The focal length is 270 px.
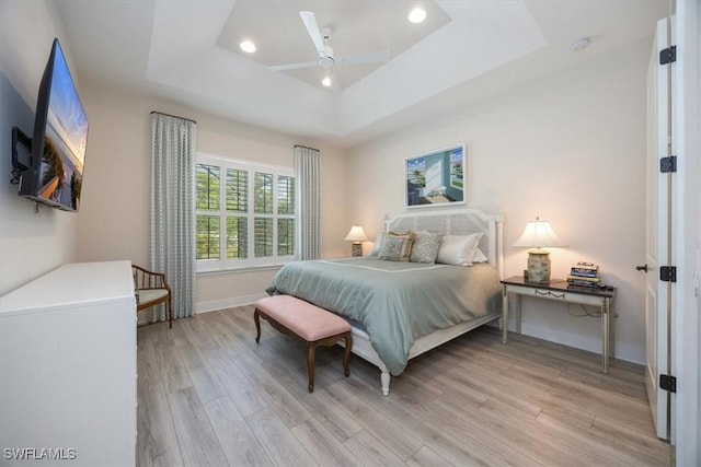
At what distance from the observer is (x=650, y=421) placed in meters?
1.60

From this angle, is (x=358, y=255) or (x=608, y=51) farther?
(x=358, y=255)

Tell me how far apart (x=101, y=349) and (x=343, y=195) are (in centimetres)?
449

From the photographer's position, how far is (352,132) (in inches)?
173

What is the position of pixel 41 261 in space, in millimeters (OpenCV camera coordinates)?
(-1884, 173, 1663)

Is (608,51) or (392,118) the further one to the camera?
(392,118)

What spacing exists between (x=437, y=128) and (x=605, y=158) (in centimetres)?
187

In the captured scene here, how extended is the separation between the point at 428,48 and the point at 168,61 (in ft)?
9.07

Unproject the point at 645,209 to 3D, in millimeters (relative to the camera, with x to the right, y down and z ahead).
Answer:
(2480, -202, 2295)

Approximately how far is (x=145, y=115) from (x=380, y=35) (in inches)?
116

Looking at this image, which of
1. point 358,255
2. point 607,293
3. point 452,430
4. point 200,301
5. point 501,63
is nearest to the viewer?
point 452,430

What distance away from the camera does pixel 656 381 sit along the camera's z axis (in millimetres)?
1525

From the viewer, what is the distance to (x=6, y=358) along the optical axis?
3.03ft

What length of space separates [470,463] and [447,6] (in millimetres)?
3371

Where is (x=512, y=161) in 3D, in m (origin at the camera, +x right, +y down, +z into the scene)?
(1.84, -0.82, 3.10)

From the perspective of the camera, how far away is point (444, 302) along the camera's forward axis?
2375 millimetres

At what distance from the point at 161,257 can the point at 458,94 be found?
4076 millimetres

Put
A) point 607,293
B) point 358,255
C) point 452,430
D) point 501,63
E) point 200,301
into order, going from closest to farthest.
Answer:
1. point 452,430
2. point 607,293
3. point 501,63
4. point 200,301
5. point 358,255

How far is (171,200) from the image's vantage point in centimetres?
346

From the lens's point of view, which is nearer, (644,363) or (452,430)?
(452,430)

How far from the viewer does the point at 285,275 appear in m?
3.05

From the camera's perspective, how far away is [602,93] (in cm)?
251

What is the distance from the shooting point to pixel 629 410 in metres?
1.70
